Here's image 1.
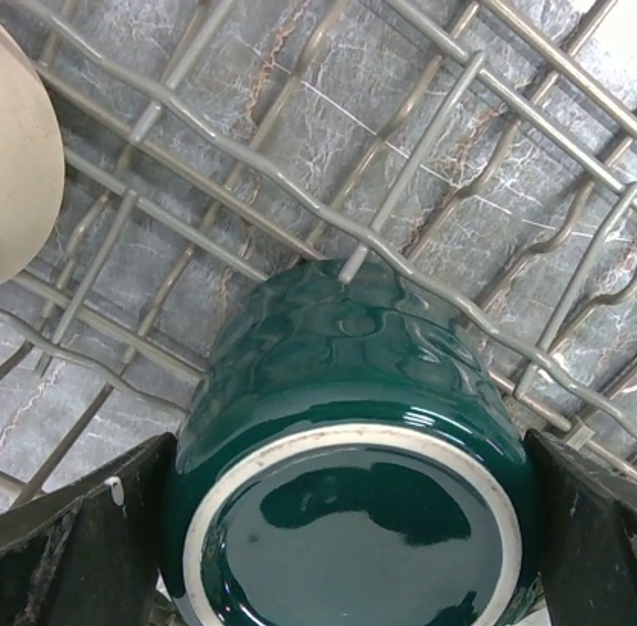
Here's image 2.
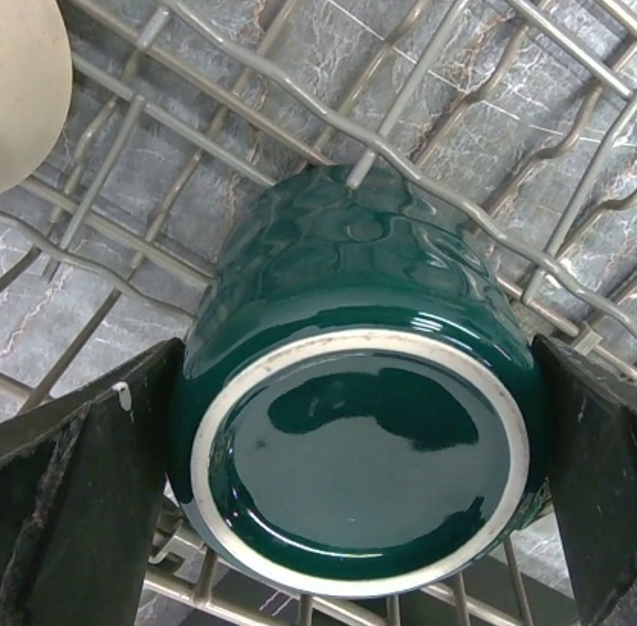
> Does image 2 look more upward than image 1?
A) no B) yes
A) no
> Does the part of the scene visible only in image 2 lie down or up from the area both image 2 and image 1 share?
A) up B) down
B) down
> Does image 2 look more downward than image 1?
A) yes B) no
A) yes
